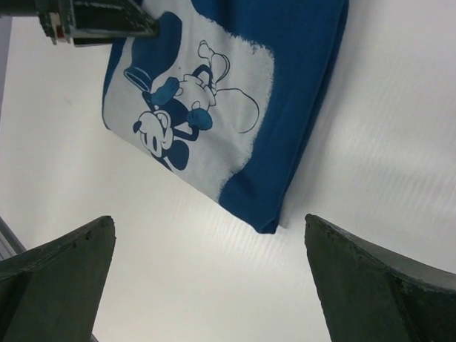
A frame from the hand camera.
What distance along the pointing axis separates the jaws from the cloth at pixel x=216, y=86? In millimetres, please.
~161 mm
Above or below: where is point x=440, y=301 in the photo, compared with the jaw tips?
Below
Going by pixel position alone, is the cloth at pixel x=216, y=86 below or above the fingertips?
Above
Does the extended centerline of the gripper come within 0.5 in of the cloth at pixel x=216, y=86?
No
